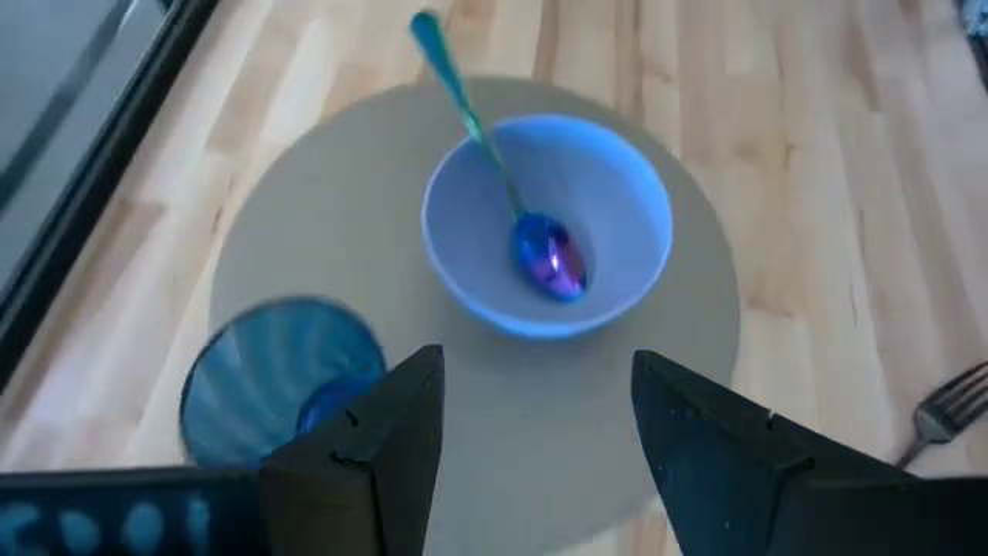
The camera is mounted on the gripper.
Can you tell me the distance from the gripper's fingers to the blue spoon at (531, 252) (centimeters)? Digits only.
23.2
